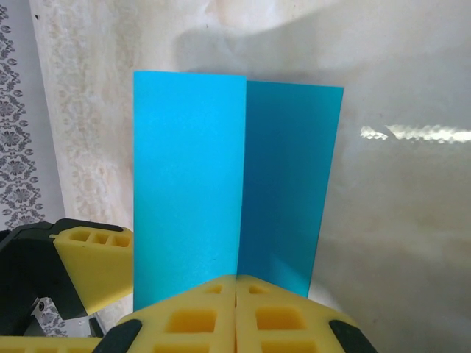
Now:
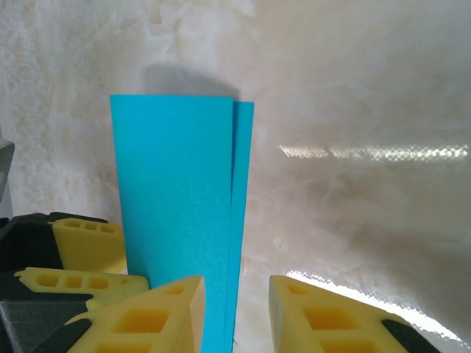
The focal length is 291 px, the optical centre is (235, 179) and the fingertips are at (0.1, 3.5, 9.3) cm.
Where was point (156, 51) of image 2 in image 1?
[191, 14]
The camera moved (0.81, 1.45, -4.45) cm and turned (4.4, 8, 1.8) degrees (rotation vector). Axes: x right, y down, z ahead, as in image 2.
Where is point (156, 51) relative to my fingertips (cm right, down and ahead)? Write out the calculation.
Same point in image 1: (191, 14)
Lens distortion: small
With the camera's turn undone = (191, 14) rotated by (-4.4, -8, -1.8) degrees = (146, 40)
Shift in y = 40 - 51 = -11 px
Pixels from centre = 40 - 179 = -139 px
Depth = (focal length * move down - pixels from centre * move ahead) / shift = (291 * 1.45 - (-139) * (-4.45)) / (-11) = (421.95 - 618.55) / (-11) = -196.6 / (-11) = 17.9 cm
Right of the camera = (x - centre x) * depth / focal length = (156 - 235) * 17.9 / 291 = -4.9 cm
Down from the camera = (y - centre y) * depth / focal length = (51 - 179) * 17.9 / 291 = -7.9 cm
Offset = (right, down, depth) - fingertips = (-4.9, -7.9, 17.9) - (0.1, 3.5, 9.3) = (-5.0, -11.4, 8.6) cm
Between the fingers? no
